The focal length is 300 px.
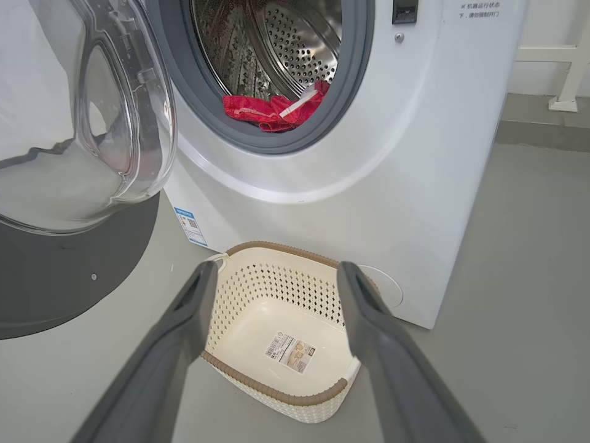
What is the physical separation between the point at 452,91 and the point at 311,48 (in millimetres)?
376

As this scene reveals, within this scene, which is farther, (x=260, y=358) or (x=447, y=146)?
(x=260, y=358)

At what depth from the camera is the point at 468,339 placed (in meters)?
0.520

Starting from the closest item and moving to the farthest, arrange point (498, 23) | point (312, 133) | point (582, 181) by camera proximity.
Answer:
point (498, 23), point (312, 133), point (582, 181)

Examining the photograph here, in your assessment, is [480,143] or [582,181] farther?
[582,181]

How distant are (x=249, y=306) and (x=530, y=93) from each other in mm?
1105

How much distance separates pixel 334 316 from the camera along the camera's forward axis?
55.0cm

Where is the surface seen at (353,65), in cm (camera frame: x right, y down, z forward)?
(6.4, -17.3, 33.8)

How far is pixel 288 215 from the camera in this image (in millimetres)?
517

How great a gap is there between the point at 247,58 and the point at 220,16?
3.27 inches

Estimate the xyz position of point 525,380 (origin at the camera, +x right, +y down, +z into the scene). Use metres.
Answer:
(0.336, 0.232, 0.460)

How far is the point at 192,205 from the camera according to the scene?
66.1 centimetres

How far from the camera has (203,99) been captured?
500mm

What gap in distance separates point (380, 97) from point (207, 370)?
1.676 feet

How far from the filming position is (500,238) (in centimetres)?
68.1

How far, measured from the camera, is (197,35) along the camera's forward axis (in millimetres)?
497

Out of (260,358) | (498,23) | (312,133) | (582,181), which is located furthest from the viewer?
(582,181)

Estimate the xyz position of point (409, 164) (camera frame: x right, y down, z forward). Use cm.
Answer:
(13.0, -6.6, 36.0)

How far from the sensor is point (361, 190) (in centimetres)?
41.4

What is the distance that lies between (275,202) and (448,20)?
329 millimetres

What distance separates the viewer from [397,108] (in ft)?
1.121

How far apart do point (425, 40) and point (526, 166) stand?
75.3 centimetres

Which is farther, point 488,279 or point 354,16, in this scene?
point 488,279
